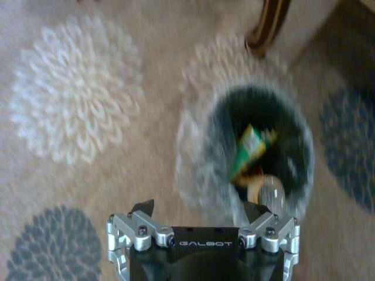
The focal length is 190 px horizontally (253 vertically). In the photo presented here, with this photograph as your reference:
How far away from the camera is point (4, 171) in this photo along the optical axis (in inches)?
24.46

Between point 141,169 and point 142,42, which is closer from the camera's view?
point 141,169

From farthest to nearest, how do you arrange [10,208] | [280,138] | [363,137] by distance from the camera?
1. [363,137]
2. [10,208]
3. [280,138]

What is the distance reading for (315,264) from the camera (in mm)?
594

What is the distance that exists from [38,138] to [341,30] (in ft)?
4.219

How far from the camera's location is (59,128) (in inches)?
26.11

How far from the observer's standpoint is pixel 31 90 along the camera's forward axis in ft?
2.283

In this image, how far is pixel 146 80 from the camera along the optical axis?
71.7cm

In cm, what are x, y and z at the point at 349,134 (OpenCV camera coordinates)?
(60.6, -2.0, 71.7)

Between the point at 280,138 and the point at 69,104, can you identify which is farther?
the point at 69,104

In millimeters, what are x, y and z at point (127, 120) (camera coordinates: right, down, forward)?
(-224, -57, 680)

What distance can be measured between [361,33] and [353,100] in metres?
0.294

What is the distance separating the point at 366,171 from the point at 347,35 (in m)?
0.479

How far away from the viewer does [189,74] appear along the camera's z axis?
734 millimetres

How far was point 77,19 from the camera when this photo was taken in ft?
2.534

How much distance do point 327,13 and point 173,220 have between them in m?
0.983

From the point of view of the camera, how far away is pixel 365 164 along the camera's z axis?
27.13 inches
